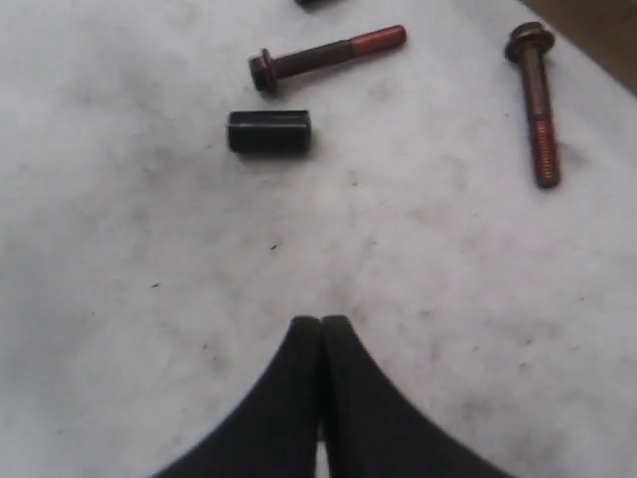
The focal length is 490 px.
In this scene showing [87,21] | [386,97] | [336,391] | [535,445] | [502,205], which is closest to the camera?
[336,391]

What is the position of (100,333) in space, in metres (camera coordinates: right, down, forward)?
(-0.085, 0.045, 0.190)

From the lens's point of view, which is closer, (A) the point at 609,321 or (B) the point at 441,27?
(A) the point at 609,321

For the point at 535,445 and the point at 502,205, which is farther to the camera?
the point at 502,205

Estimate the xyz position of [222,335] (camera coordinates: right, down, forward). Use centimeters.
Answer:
(-3.7, 4.5, 18.6)

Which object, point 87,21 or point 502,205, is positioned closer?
point 502,205

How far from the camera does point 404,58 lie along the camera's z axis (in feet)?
0.764

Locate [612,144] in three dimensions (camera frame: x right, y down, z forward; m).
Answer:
(0.123, -0.030, 0.206)

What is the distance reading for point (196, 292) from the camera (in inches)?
7.63

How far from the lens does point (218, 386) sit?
0.179 meters

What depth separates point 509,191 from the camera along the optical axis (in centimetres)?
20.1

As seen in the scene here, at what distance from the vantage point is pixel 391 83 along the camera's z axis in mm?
228

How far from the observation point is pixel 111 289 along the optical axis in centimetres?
19.7

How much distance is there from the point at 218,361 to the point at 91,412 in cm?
4.9

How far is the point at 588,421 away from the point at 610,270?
0.184ft

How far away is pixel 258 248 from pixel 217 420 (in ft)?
0.215

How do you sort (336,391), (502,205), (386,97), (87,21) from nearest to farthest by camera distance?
(336,391), (502,205), (386,97), (87,21)

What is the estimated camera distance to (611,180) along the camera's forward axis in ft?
0.655

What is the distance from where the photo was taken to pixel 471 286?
0.187m

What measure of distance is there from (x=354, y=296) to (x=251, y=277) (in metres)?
0.042

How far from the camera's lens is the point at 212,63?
242 mm

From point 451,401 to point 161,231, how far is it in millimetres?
131

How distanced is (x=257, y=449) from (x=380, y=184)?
15.2 cm
